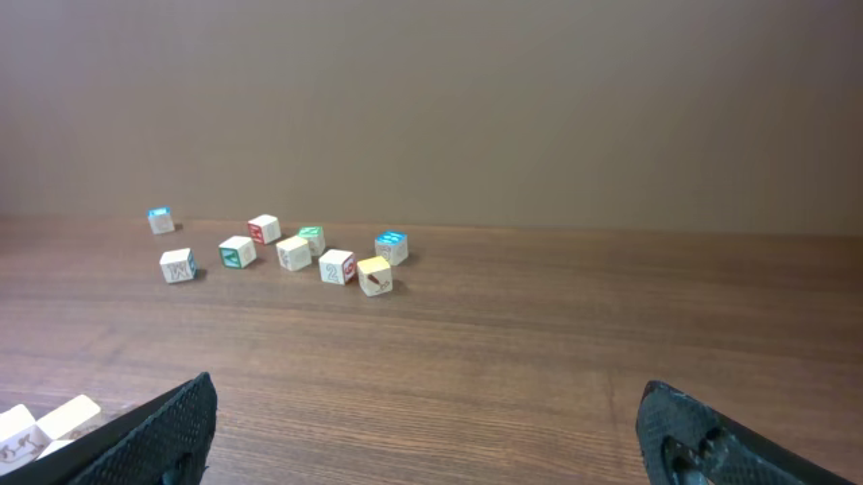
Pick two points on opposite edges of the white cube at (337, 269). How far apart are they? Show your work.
Physical span ≈ 3.9 cm
Opposite edges: (337, 249), (337, 283)
Apparent span = 283 - 249 = 34 px
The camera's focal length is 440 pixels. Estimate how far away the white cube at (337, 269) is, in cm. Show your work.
Depth = focal length × physical span / apparent span = 440 × 3.9 / 34 = 50.5 cm
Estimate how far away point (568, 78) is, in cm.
52.6
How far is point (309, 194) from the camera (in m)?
0.662
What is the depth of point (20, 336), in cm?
44.2
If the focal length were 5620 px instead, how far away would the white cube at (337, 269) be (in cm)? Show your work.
Depth = focal length × physical span / apparent span = 5620 × 3.9 / 34 = 644.6 cm
